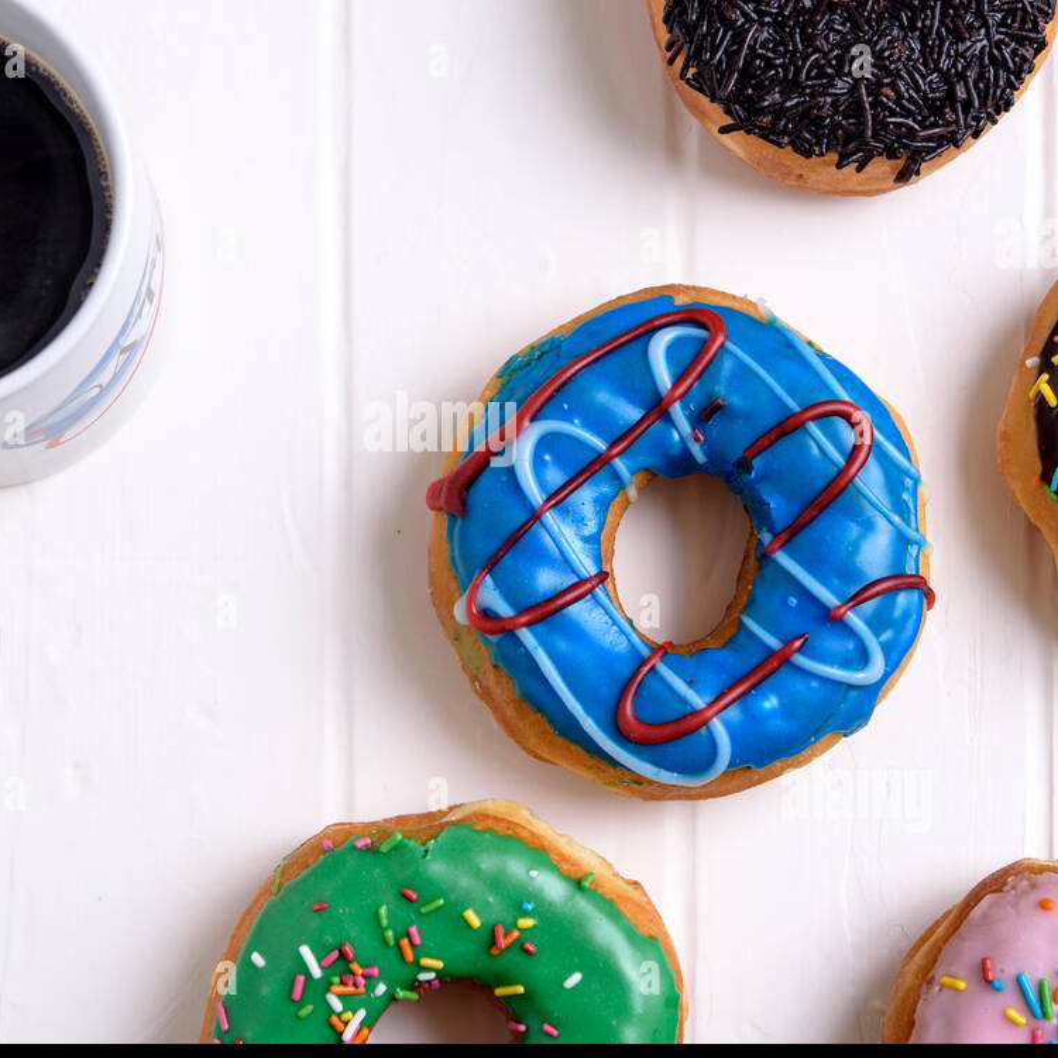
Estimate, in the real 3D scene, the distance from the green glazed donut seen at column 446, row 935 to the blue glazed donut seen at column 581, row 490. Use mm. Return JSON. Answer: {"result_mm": 93}
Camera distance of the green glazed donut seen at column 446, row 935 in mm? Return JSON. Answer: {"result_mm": 411}
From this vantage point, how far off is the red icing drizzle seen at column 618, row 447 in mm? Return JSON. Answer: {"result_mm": 411}
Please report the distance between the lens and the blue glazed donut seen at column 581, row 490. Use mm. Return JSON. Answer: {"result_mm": 412}
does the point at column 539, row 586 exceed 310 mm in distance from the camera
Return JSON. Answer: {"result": true}
